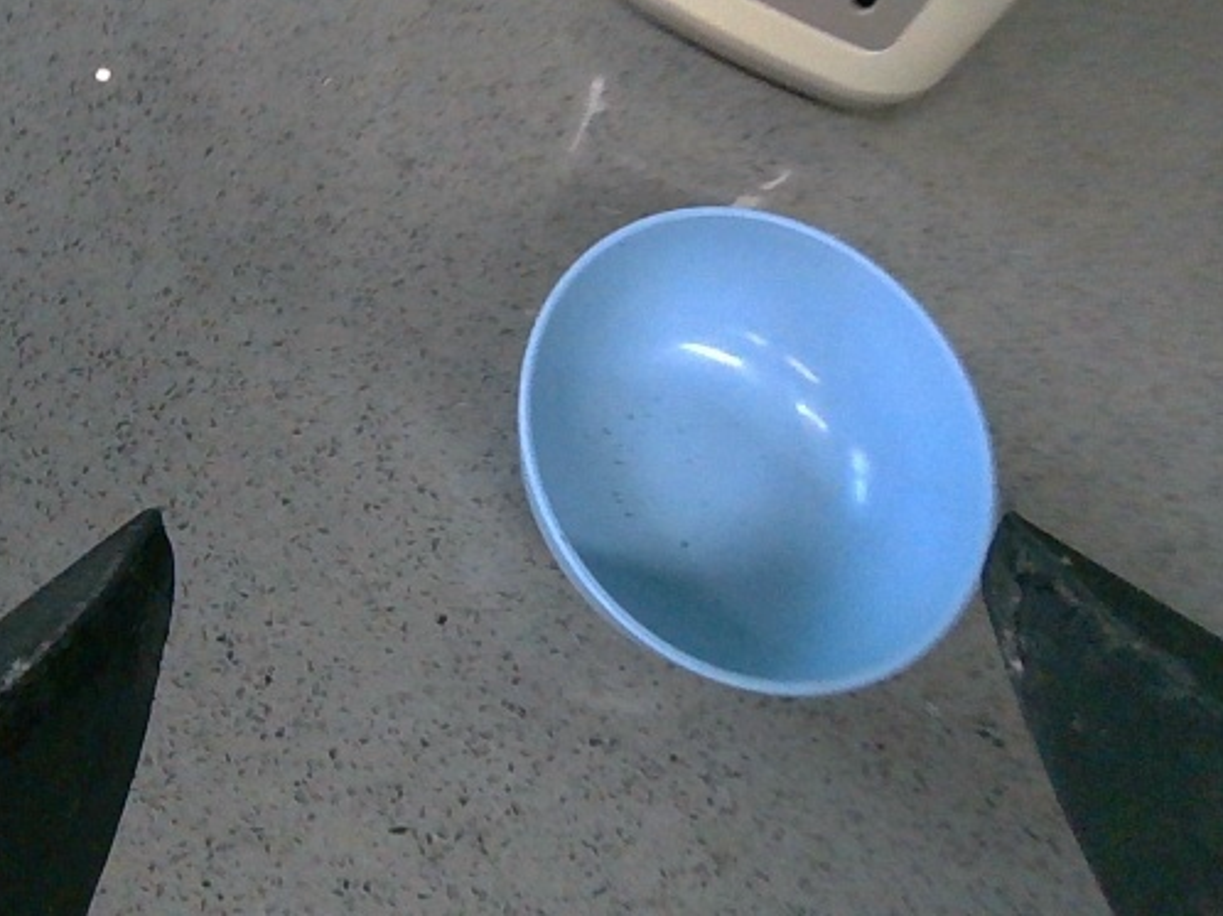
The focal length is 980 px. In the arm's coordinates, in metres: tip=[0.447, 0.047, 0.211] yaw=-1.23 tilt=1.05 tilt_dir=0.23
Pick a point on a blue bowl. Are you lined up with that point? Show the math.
Blue bowl: at (757, 435)
Where the gripper would land if it went straight down: (374, 751)
Gap right in the picture ≈ 0.112 m
Gap up in the picture ≈ 0.094 m
Picture right, in the arm's axes = (cos(yaw), sin(yaw)) = (cos(-1.23), sin(-1.23)) = (0.334, -0.942)
Picture up, in the arm's axes = (-sin(yaw), cos(yaw)) = (0.942, 0.334)
Move = gap right × picture right + gap up × picture up = 0.112 × (0.334, -0.942) + 0.094 × (0.942, 0.334) = (0.126, -0.074) m
New position = tip + move = (0.447, 0.047) + (0.126, -0.074) = (0.573, -0.027) m
Length of the move = √(0.126² + (-0.074)²) = 0.146 m
Lined up (within 0.02 m)? 0.146 ≥ 0.02, so no
